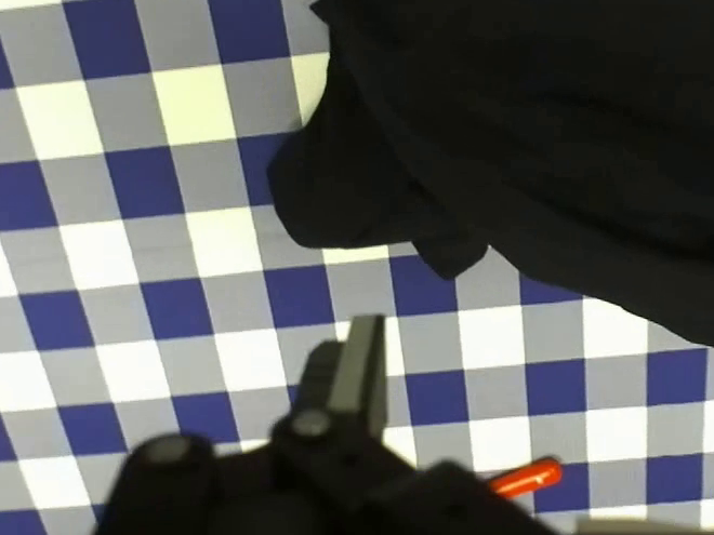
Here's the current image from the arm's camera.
> Given the table at (17,190) and the black cloth at (678,116), return the one farther from the camera.
The table
> Compare point (464,527) with point (22,499): which one is closer to the camera?
Point (464,527)
> How far is point (156,22) from where the picture was taken in centimeters?
Approx. 45.6 centimeters
> distance from the black cloth at (678,116) to point (562,486) in centimeters?
Approx. 28.5 centimeters
> What's the z-distance of point (562,486) from the camera in centimeters?
Approx. 55.7 centimeters
